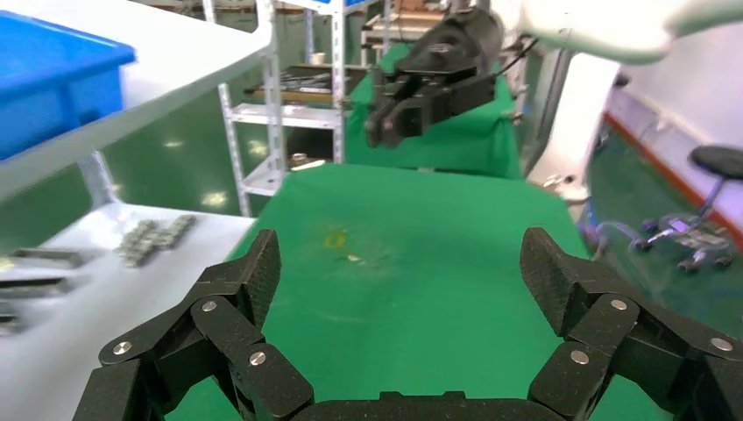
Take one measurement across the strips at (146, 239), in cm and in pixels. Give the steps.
Physical size ≈ 15.2 cm
Edges: (120, 254), (191, 215)
Apparent size = √((191 - 120)² + (254 - 215)²) = 81 px
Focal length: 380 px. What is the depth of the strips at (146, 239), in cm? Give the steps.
Distance from the camera = focal length × physical size / apparent size = 380 × 15.2 / 81 = 71.3 cm
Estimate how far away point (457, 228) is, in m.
0.72
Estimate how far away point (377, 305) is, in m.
0.55
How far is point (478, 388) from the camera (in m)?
0.45
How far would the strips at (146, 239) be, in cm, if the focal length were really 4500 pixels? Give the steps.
Distance from the camera = focal length × physical size / apparent size = 4500 × 15.2 / 81 = 844.4 cm
